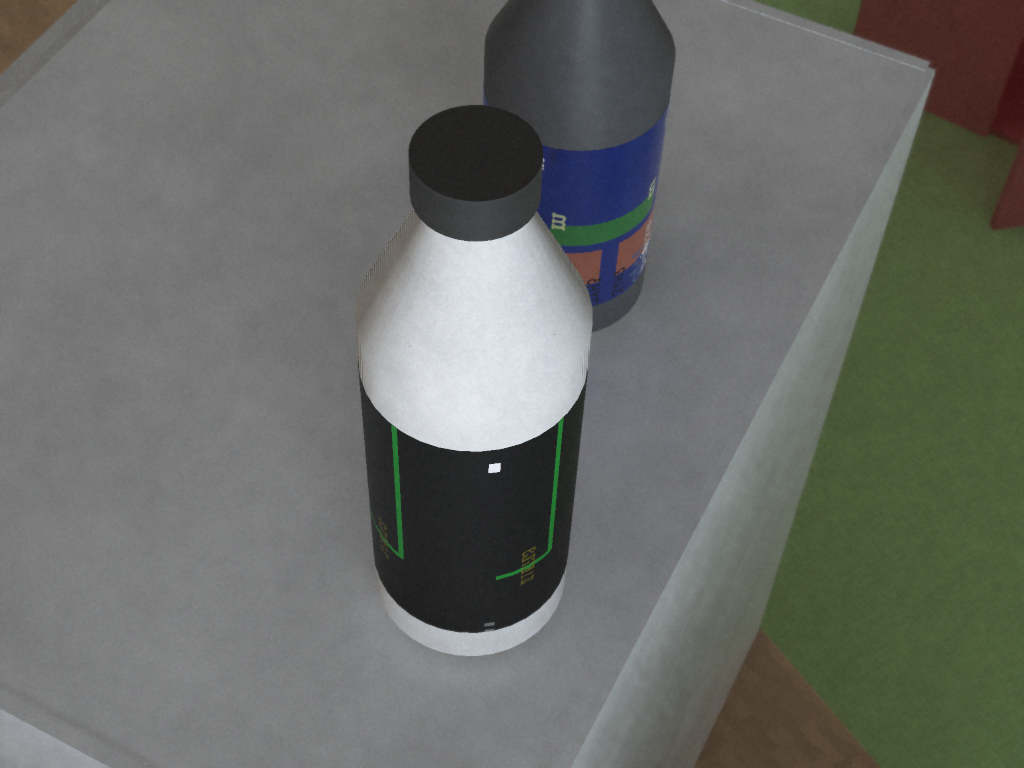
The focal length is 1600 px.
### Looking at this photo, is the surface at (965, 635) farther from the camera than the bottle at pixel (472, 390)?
yes

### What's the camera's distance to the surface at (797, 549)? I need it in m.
2.117

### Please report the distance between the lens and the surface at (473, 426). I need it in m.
0.390

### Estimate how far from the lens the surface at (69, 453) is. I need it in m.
0.527

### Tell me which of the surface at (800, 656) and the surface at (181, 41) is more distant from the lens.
surface at (800, 656)

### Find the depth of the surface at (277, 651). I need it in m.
0.486

